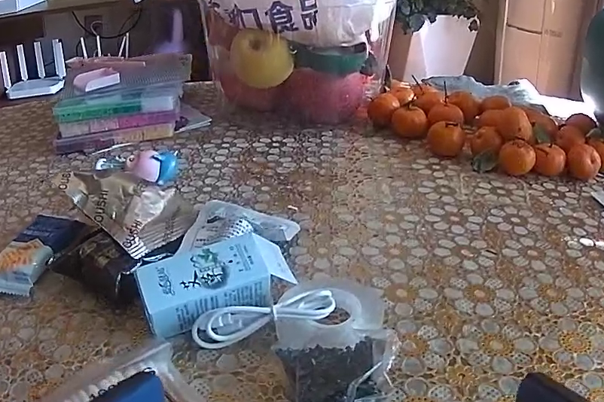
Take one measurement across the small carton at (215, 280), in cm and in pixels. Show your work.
True size ≈ 3.4 cm
Endpoints: (204, 245), (224, 306)
Apparent size = √((224 - 204)² + (306 - 245)²) = 64 px
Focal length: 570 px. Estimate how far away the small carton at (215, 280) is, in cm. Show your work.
Distance = focal length · true size / apparent size = 570 · 3.4 / 64 = 30.3 cm
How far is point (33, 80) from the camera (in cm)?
172.7
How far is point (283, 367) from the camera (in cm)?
27.8
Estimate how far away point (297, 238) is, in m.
0.382
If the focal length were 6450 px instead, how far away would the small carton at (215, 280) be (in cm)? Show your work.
Distance = focal length · true size / apparent size = 6450 · 3.4 / 64 = 342.7 cm
